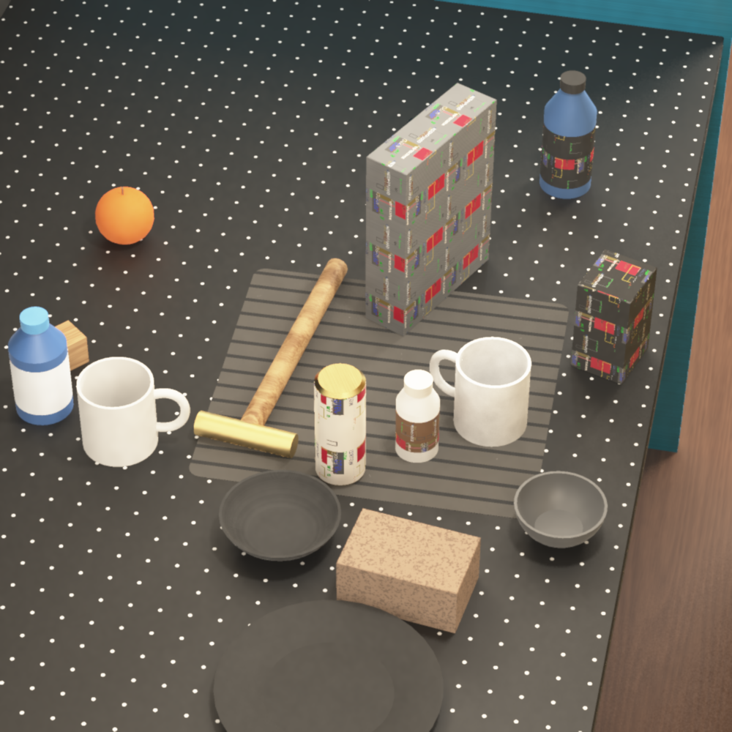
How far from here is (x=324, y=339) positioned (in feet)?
8.66

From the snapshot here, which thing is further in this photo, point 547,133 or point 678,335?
point 678,335

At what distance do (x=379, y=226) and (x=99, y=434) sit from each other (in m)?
0.39

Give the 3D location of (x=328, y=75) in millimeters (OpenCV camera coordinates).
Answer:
(-49, -375, 3019)

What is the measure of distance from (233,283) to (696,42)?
0.77 meters

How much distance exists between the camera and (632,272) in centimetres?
254.4

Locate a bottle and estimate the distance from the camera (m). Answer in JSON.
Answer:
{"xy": [568, 139], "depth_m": 2.771}

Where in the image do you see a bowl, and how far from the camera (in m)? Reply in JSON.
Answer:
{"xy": [560, 508], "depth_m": 2.439}

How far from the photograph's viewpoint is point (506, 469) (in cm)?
248.8

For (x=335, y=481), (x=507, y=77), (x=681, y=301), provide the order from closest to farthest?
(x=335, y=481)
(x=507, y=77)
(x=681, y=301)

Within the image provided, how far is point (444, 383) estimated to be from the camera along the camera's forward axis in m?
2.54

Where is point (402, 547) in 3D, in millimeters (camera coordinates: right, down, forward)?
(36, 180, 2323)

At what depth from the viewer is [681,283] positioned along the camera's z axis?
3.38 m

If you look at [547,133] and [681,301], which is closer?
[547,133]

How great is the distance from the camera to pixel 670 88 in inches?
118.12

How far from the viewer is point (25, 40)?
121.05 inches

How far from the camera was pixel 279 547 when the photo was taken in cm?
239.8

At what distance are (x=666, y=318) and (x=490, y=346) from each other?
261mm

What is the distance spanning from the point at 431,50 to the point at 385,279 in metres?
0.56
